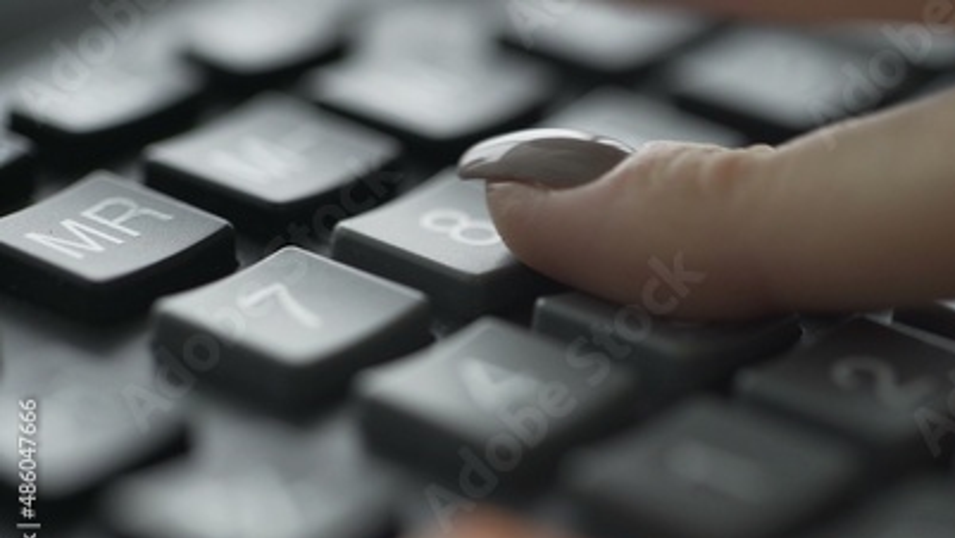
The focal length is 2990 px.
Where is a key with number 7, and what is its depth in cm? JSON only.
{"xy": [289, 327], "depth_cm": 17.7}
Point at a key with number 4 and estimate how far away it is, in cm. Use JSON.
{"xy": [491, 405], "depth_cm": 17.0}
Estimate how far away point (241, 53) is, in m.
0.221
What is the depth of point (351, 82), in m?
0.216
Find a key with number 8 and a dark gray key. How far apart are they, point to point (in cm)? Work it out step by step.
Key with number 8: pixel (439, 251), depth ≈ 18.9 cm
Dark gray key: pixel (710, 479), depth ≈ 16.4 cm
Difference across the image ≈ 2.1 cm
Depth difference = 18.9 − 16.4 = 2.5 cm
Distance = √(difference across the image² + depth difference²) = √(2.1² + 2.5²) = 3.3 cm
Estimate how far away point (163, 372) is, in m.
0.178
